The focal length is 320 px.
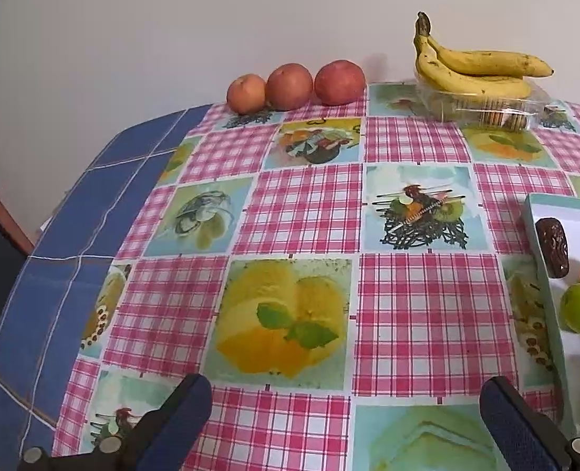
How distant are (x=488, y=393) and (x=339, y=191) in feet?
0.902

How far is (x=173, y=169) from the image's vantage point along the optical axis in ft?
1.515

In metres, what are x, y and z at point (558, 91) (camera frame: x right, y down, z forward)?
(0.468, -0.295, 0.398)

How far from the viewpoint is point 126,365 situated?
0.262m

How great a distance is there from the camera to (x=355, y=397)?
0.652ft

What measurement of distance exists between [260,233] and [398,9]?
43.3 cm

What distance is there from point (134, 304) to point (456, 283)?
0.312 metres

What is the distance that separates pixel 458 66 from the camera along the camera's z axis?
1.173 ft

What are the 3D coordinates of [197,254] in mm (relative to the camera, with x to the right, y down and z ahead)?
(-97, 18, 328)

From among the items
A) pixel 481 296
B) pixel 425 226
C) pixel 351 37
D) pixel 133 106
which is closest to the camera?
pixel 481 296

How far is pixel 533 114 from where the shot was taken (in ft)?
1.067

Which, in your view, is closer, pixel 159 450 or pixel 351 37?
pixel 159 450

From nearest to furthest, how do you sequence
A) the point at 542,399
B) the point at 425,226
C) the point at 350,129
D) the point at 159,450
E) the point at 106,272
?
1. the point at 159,450
2. the point at 542,399
3. the point at 425,226
4. the point at 106,272
5. the point at 350,129

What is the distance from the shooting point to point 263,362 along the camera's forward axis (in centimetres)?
23.5

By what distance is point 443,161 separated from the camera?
1.082 feet

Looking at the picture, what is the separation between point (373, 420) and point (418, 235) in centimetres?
16.9

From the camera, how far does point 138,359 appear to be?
0.263m

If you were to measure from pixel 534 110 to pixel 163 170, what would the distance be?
54.4cm

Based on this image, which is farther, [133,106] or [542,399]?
[133,106]

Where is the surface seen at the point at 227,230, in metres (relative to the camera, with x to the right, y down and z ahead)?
(-0.068, -0.007, 0.344)

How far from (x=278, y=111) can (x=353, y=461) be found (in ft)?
1.646

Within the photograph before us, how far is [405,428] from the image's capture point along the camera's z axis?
17.5 centimetres

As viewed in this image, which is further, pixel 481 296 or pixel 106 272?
pixel 106 272
